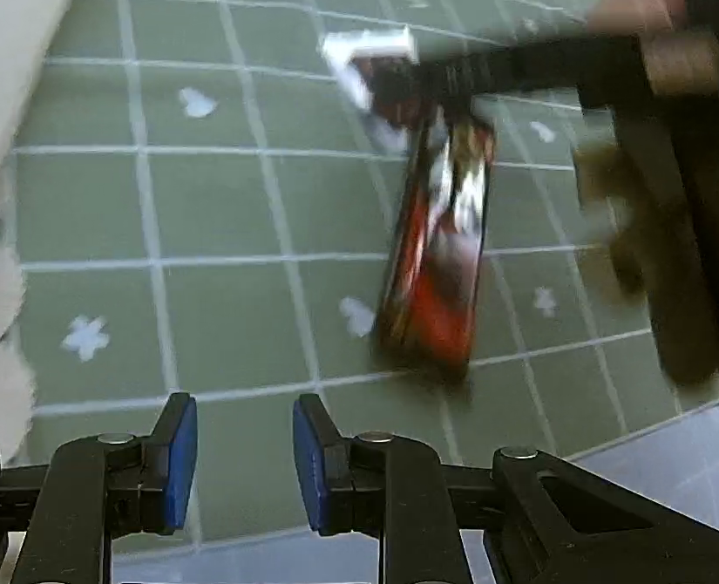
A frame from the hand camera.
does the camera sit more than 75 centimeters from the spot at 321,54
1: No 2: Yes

1: No

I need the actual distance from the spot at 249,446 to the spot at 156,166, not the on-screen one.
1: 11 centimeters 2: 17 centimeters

1: 11 centimeters

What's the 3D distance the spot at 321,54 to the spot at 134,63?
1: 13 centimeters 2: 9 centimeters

2: 9 centimeters

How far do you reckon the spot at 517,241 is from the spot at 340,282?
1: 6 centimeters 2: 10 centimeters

2: 10 centimeters

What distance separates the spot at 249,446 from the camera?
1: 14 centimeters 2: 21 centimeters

2: 21 centimeters

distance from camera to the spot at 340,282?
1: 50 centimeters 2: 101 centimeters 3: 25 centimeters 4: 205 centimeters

3: 25 centimeters

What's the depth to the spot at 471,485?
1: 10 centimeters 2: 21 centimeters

1: 10 centimeters

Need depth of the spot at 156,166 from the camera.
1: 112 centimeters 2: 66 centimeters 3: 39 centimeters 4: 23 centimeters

4: 23 centimeters

